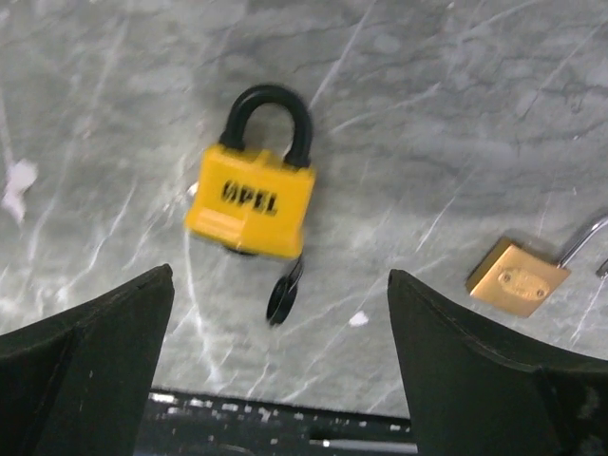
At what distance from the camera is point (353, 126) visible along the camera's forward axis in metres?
0.171

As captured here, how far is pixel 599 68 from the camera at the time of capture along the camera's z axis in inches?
6.29

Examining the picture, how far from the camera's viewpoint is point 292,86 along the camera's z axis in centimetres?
16.3

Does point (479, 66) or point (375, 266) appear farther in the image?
point (375, 266)

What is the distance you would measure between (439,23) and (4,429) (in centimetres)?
17.0

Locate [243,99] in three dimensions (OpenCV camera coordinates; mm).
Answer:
(-23, -49, 155)

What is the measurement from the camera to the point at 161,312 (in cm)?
13.6

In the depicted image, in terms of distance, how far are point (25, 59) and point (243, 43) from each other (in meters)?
0.087

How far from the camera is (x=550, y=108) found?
0.548 feet

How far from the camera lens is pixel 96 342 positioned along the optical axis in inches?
3.63

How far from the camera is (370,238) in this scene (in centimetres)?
19.6

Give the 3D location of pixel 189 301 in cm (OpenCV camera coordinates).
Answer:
(-6.0, 3.9, 21.5)

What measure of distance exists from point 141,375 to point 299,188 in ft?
0.271

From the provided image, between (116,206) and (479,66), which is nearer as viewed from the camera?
(479,66)

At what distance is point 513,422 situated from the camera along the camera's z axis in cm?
6.4

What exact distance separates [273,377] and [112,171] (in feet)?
0.473

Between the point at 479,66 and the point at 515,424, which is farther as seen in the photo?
the point at 479,66
